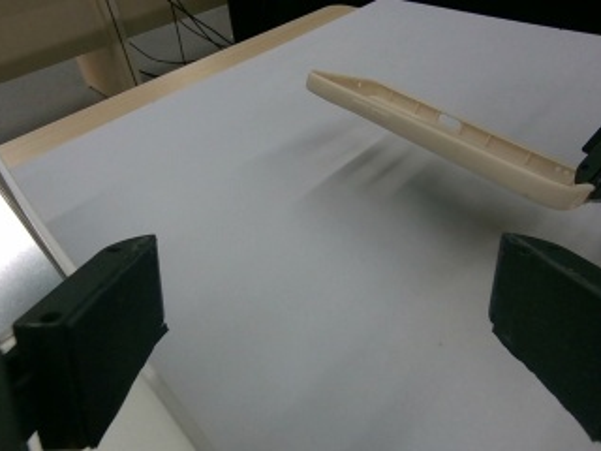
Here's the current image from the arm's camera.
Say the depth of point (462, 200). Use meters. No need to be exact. ~0.29 m
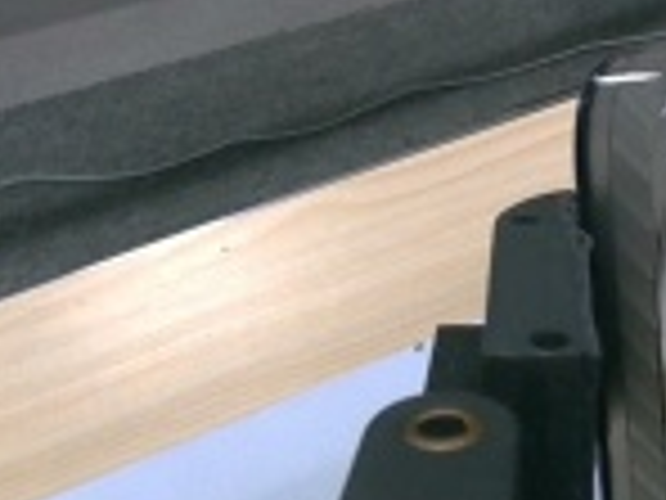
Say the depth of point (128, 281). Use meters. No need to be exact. ~0.35 m
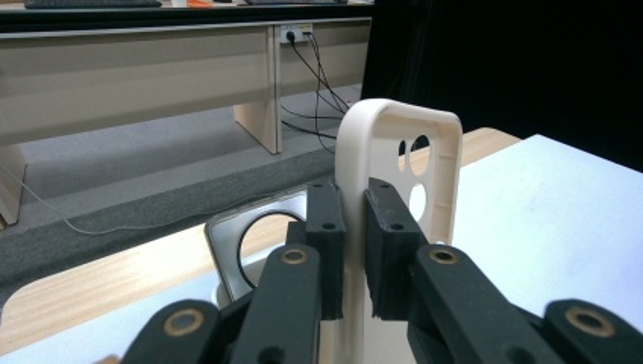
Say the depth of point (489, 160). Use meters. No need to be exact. ~0.53 m
